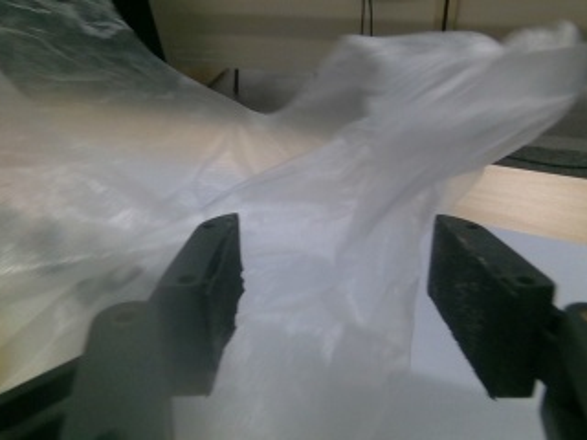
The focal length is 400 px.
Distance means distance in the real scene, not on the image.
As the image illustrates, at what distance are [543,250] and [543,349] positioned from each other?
0.750ft

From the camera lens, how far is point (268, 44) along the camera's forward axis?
140.8cm

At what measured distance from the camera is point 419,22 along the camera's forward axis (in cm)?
123.1

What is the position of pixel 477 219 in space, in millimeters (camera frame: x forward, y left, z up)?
(319, -149, 1)

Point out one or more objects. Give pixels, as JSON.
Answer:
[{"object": "bag", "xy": [353, 211]}]

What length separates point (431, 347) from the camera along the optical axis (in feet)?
0.737

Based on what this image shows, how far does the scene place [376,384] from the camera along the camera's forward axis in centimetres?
20.6

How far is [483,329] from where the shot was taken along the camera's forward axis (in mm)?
78

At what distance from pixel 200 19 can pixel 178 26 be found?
7.9 cm

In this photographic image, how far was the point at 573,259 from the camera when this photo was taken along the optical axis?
256 millimetres

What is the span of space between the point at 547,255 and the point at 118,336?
277 millimetres

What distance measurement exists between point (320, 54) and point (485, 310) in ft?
4.777

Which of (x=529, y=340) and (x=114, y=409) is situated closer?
(x=114, y=409)

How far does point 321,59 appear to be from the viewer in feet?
4.643

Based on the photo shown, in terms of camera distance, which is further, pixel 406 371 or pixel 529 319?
pixel 406 371

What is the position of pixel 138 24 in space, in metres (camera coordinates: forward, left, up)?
(1.175, 0.456, 0.576)

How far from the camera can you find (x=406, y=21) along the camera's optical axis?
48.57 inches

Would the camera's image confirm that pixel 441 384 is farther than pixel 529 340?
Yes
